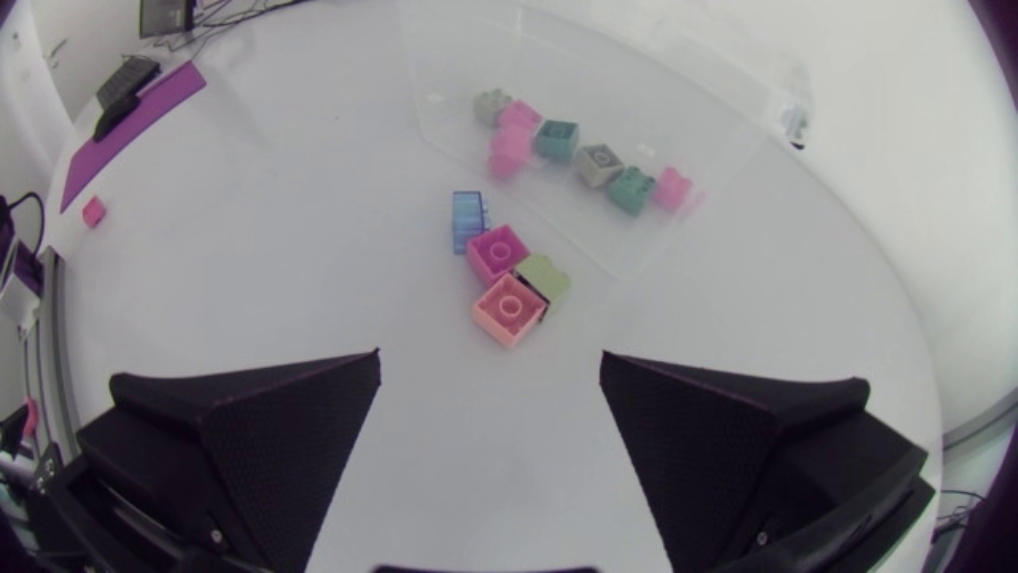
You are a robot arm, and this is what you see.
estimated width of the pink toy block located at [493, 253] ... 3.7 centimeters.
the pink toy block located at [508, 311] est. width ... 3.6 centimeters.
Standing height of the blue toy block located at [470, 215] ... 3.1 centimeters.
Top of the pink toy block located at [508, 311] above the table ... 2.4 centimeters.
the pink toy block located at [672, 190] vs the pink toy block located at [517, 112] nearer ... The pink toy block located at [672, 190].
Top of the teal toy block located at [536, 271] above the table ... 3.0 centimeters.
